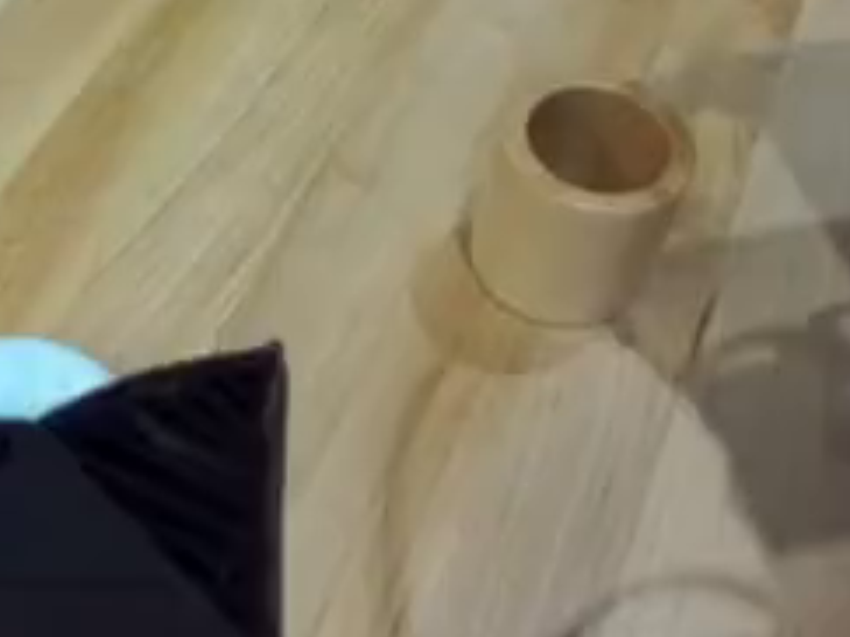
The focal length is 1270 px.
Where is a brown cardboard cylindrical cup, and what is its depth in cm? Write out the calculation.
Pixel: (540, 208)
Edge pixels: (519, 313), (628, 94)
Size in pixels = √((628 − 519)² + (313 − 94)²) = 245 px
Actual size ≈ 7.6 cm
Depth = focal length × actual size ÷ size in pixels = 1270 × 7.6 ÷ 245 = 39.4 cm
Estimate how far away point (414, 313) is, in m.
0.41
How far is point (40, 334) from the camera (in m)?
0.40
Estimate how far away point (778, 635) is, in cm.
35.3
